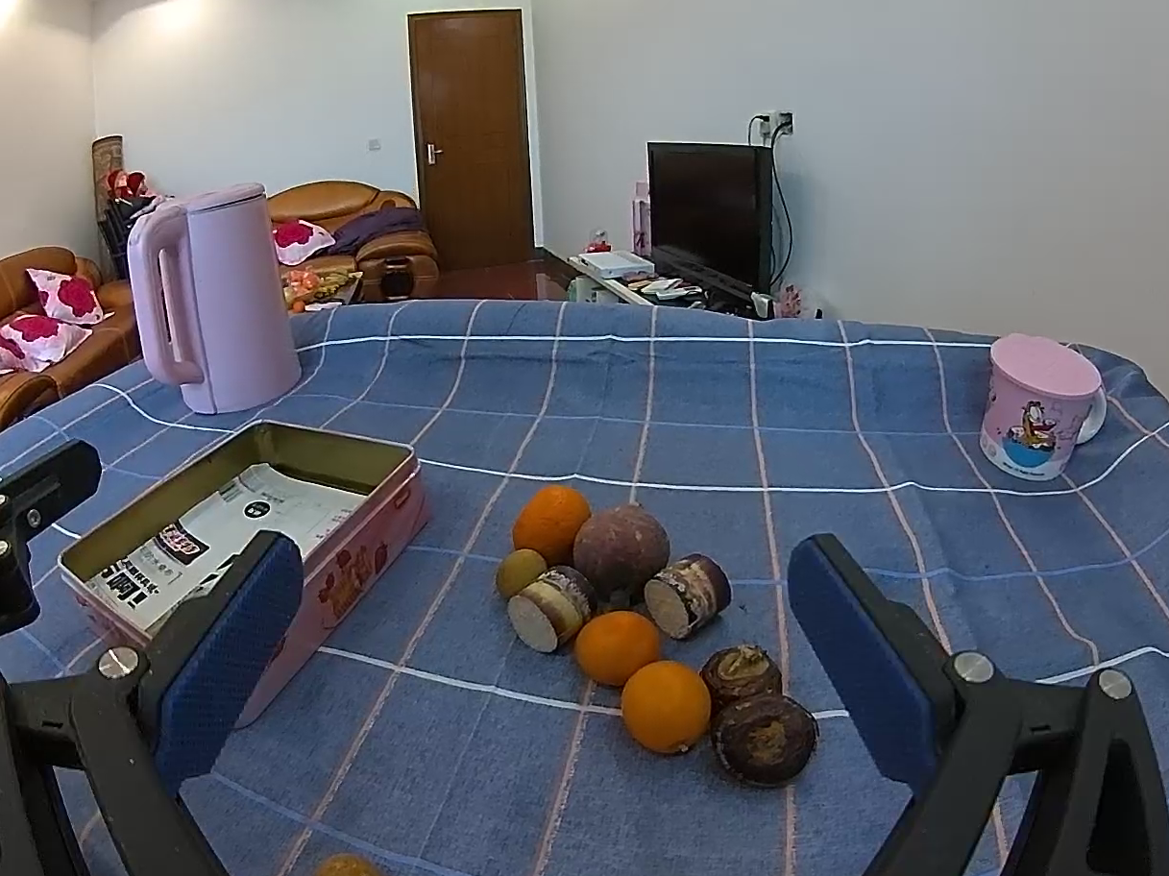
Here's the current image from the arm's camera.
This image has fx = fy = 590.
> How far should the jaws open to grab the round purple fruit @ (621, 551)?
Looks like 46 mm.
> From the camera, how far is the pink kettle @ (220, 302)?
Around 496 mm.
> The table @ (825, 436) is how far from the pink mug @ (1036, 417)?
Around 175 mm, point to point.
